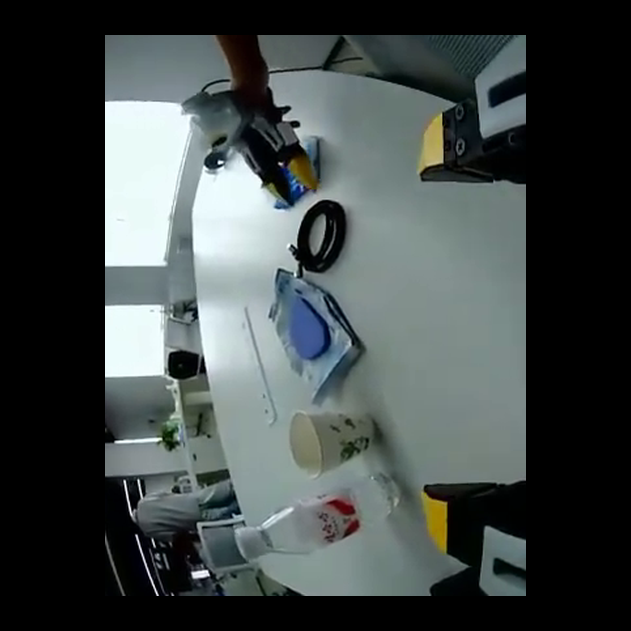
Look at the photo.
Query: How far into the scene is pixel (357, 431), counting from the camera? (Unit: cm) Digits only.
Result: 27.2
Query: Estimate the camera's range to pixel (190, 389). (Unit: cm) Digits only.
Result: 364.9
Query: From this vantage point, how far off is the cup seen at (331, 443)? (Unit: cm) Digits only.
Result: 25.0
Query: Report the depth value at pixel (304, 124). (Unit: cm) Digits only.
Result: 44.7
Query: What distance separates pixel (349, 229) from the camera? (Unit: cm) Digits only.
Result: 34.1
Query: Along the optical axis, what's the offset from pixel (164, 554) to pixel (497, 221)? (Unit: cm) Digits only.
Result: -162.4
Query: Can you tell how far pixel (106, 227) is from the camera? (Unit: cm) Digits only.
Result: 204.5
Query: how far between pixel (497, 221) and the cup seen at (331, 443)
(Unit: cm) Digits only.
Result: 25.2
